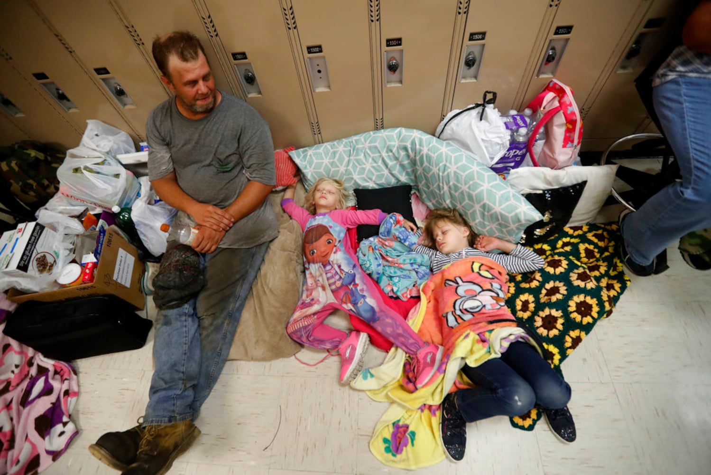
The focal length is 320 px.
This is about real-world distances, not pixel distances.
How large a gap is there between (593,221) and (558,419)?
3.84 ft

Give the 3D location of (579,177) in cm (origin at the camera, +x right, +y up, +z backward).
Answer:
(119, 32, -172)

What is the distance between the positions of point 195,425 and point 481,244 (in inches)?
65.3

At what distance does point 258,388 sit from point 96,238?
1180 millimetres

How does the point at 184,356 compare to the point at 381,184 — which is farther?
the point at 381,184

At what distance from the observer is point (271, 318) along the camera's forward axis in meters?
1.70

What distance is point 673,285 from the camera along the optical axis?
5.63 feet

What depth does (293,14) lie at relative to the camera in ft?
5.25

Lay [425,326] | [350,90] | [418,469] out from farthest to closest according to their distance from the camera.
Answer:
[350,90]
[425,326]
[418,469]

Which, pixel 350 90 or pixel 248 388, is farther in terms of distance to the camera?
pixel 350 90

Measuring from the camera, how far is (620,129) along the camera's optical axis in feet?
6.82

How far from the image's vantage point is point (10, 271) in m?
1.49

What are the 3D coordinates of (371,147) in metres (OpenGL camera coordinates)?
(0.10, 0.56, -2.00)

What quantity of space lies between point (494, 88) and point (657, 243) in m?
1.16

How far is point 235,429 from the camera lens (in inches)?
60.1

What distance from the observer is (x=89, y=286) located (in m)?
1.60

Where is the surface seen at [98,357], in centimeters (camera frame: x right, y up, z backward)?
(-142, -66, -180)

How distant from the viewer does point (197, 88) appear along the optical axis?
1487 mm

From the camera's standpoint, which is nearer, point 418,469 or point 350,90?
point 418,469

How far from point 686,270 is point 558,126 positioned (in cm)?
104

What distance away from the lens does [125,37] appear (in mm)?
1681

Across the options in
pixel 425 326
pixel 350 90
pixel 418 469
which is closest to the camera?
pixel 418 469

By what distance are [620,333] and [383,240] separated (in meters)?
1.27
